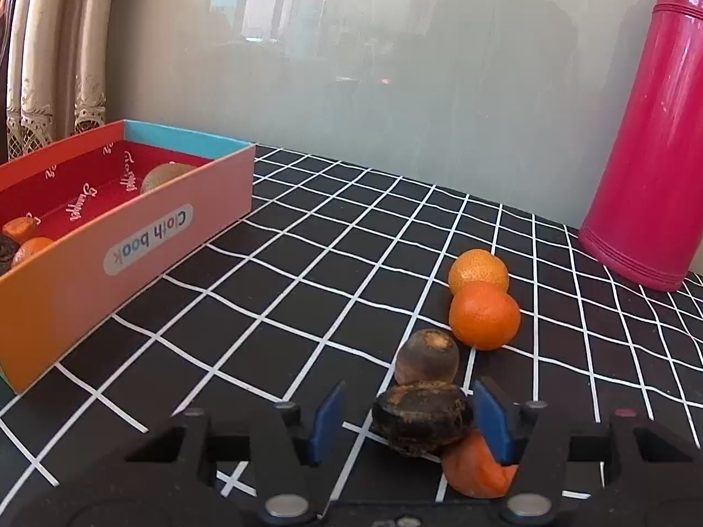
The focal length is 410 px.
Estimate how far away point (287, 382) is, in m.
0.181
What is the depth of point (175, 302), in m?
0.202
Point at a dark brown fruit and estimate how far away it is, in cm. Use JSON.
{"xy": [420, 417], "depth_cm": 14.3}
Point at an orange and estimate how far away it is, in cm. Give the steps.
Position in the image: (484, 315)
Edges: (455, 296), (512, 337)
Apparent span = sqrt((512 - 455)^2 + (337 - 296)^2) = 70 px
Actual span ≈ 3.9 cm
Distance from the camera = focal length * actual span / apparent span = 410 * 3.9 / 70 = 22.8 cm
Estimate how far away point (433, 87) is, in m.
0.433
